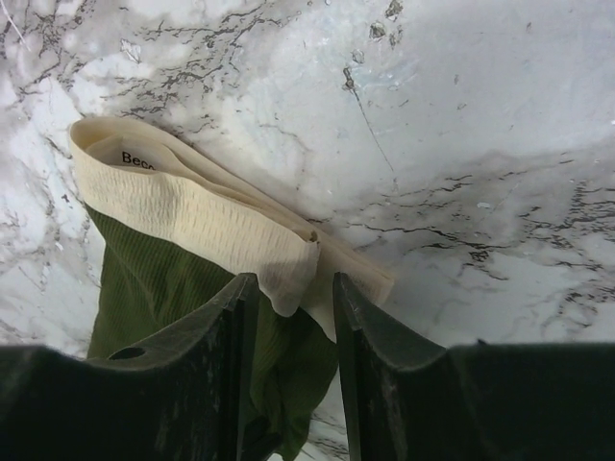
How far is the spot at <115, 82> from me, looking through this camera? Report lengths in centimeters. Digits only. 16.9
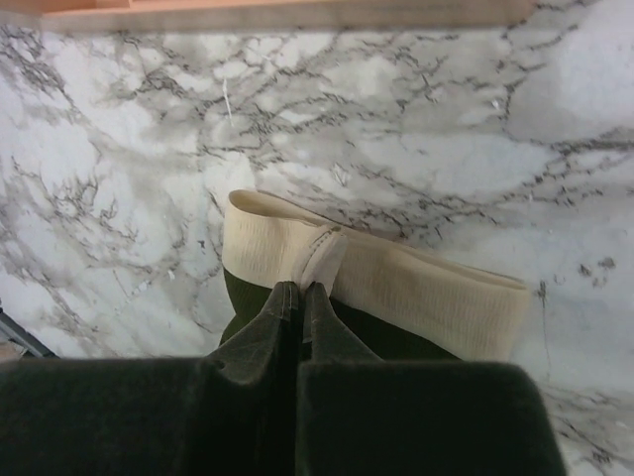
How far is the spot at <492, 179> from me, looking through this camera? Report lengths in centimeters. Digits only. 15.1
